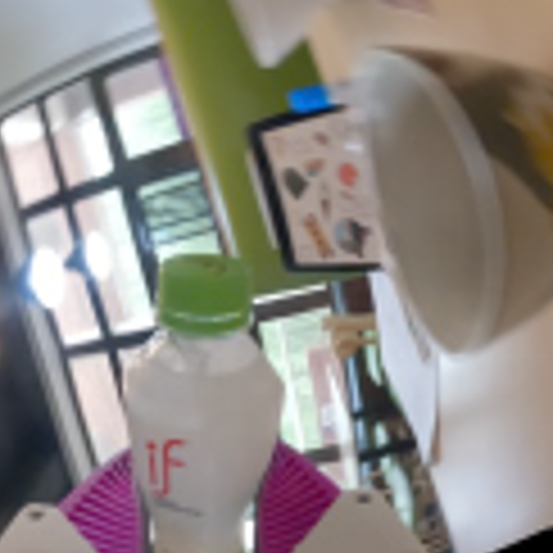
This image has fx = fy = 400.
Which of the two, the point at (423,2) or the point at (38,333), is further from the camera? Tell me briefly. That would be the point at (38,333).
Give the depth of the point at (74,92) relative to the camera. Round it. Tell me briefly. 9 ft or so.
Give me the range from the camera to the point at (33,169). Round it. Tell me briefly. I'd estimate 10 ft.
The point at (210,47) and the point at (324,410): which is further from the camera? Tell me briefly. The point at (324,410) is further away.
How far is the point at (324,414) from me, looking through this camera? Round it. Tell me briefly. Around 11 ft.
